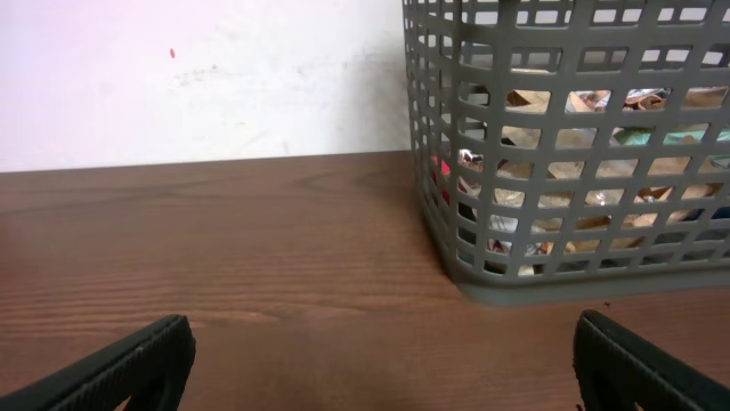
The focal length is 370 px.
Along where the gripper points, the separation between its tips and the container at (570, 263) is 180 millimeters.
In the photo, the container at (570, 263) is found to the right of the gripper.
